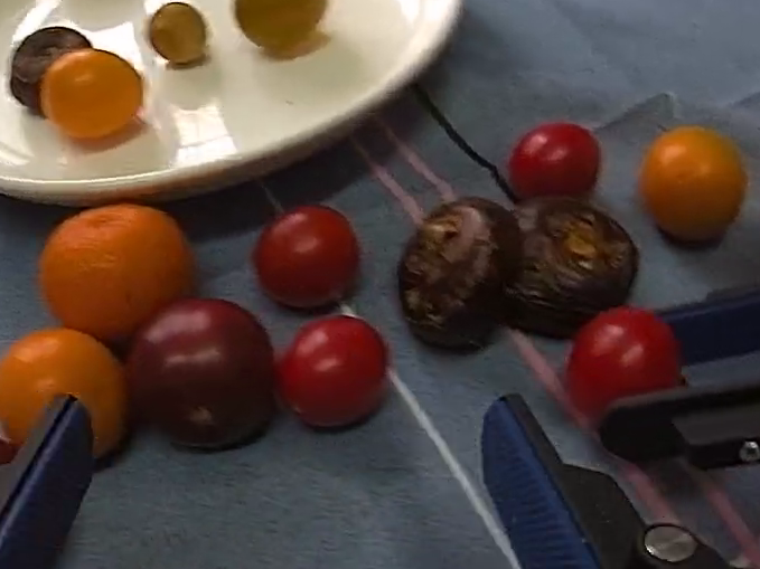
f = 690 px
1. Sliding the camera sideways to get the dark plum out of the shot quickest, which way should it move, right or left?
right
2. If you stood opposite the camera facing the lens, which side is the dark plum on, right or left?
right
